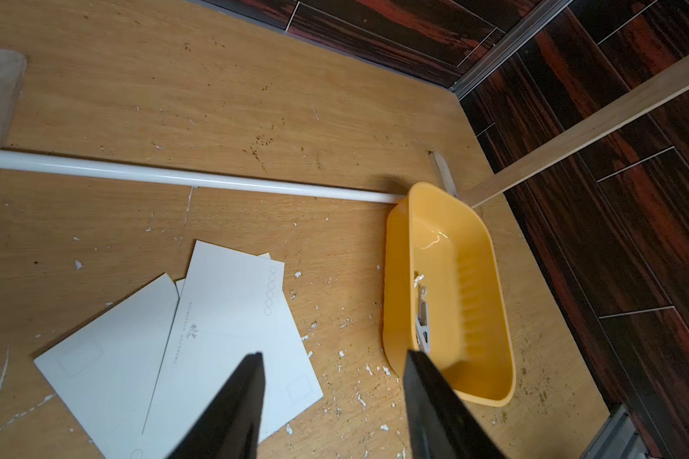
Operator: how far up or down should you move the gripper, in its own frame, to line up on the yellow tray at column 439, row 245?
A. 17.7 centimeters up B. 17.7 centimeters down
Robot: B. 17.7 centimeters down
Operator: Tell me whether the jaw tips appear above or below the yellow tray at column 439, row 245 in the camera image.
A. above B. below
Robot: B. below
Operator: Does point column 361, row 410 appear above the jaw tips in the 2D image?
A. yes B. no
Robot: B. no
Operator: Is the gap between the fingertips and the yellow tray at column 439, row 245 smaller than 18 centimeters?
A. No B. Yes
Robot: A. No
